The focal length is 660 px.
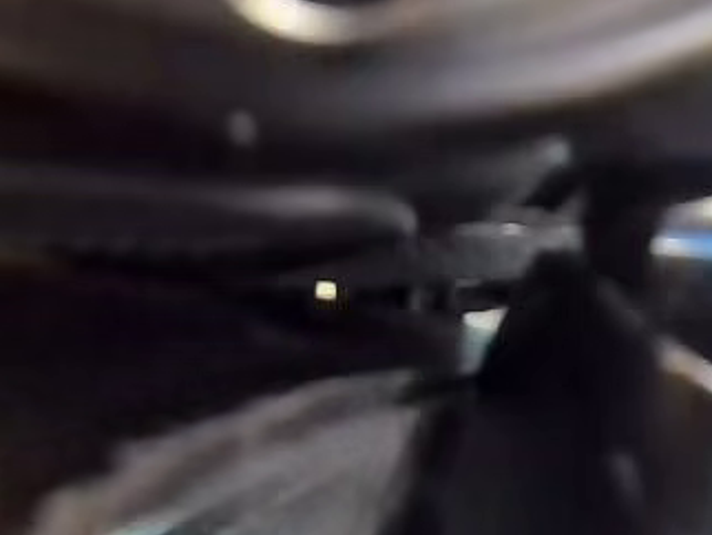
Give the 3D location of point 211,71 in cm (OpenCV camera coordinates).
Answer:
(-0.9, -1.2, 4.4)

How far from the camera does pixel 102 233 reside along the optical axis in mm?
57

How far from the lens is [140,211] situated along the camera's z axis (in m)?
0.053

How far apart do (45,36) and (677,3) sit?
38 millimetres

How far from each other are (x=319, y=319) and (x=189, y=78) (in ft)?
0.106

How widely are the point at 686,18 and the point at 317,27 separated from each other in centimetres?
2.2

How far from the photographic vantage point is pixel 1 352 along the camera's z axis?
61mm

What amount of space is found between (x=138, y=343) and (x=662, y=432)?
46mm

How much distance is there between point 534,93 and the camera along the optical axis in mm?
45

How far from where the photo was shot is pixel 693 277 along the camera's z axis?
0.051 metres

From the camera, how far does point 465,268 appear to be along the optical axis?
0.066 m

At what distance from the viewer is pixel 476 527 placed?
0.054 m

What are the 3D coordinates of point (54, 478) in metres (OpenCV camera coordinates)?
(-0.025, 0.017, 0.051)

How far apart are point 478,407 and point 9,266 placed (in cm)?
4.9

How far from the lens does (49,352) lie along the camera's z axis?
6.1 centimetres

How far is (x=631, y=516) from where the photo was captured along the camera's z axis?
4.2 cm

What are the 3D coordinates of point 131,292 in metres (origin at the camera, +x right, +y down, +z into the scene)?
(-0.024, 0.003, 0.069)
